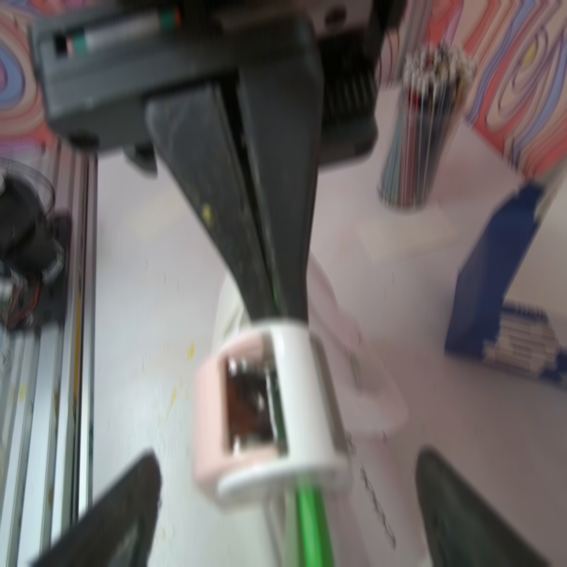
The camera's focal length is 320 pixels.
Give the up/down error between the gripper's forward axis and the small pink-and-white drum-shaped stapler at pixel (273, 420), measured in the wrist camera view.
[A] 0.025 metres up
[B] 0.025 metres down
[A] 0.025 metres up
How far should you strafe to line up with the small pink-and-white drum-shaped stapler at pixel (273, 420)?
0.005 metres to the left.
